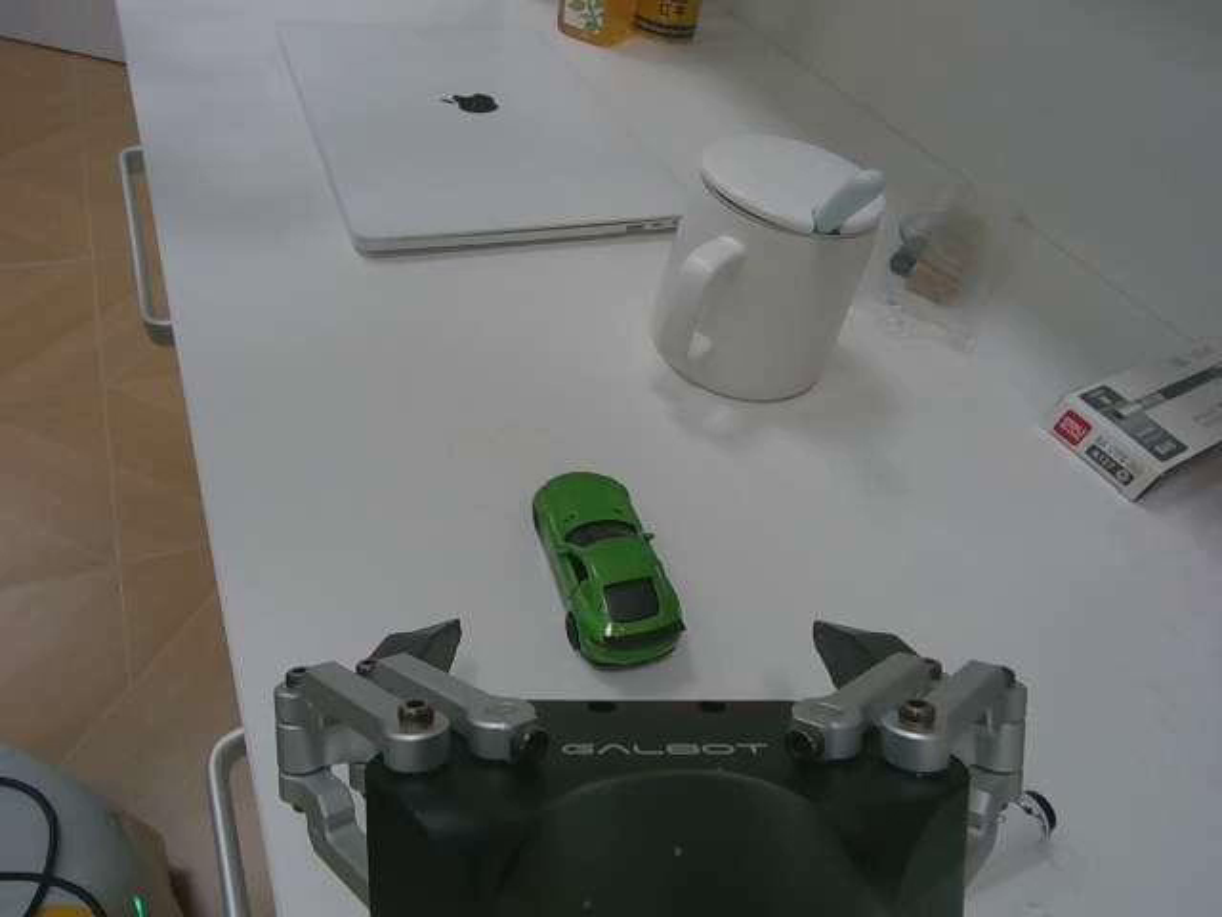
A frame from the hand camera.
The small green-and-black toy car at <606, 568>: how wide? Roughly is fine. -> Somewhere near 4 centimeters.
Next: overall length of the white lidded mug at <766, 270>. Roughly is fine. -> 12 centimeters end to end.
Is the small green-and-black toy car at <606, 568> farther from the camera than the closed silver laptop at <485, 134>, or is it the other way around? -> The more distant is the closed silver laptop.
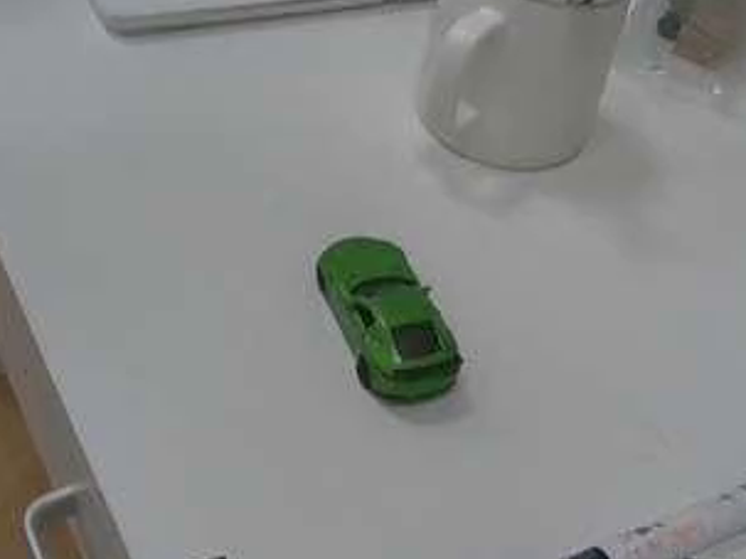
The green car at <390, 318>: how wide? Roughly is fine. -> Somewhere near 4 centimeters.
